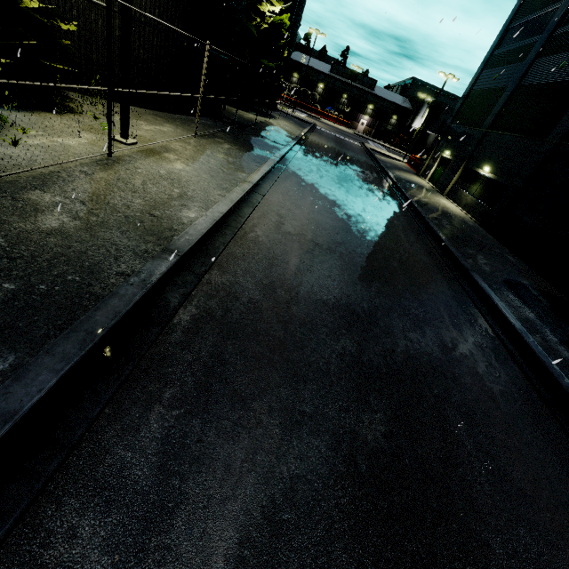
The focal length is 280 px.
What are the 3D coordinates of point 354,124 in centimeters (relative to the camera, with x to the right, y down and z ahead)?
(1667, -3811, 6794)

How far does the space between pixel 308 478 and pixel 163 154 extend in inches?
368

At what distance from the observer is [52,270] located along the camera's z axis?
4.11 m

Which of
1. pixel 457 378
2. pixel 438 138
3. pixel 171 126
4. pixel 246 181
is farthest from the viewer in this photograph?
pixel 438 138

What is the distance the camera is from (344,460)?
122 inches

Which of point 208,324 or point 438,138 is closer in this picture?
point 208,324

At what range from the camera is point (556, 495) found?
3678 mm

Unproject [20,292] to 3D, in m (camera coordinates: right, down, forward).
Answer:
(-3.39, 0.10, 3.66)

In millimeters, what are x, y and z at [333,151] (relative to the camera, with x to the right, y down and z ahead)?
(4130, -11125, 23812)

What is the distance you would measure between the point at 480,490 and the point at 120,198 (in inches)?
309

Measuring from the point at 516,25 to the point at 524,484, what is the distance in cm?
3375

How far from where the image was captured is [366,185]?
54.4 ft

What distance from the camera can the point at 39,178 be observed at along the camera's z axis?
5.36m

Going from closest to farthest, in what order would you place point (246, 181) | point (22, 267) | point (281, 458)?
point (281, 458)
point (22, 267)
point (246, 181)

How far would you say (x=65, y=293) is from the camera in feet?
12.7

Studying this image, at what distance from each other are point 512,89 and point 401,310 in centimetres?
2354

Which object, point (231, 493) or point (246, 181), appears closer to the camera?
point (231, 493)

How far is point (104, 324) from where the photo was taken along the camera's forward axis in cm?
311

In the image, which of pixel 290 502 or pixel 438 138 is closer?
pixel 290 502

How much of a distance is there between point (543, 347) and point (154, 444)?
9505mm

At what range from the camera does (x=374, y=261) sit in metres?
7.85

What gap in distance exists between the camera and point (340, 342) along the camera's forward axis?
4.66m

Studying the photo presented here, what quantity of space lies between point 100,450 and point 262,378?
1.76m
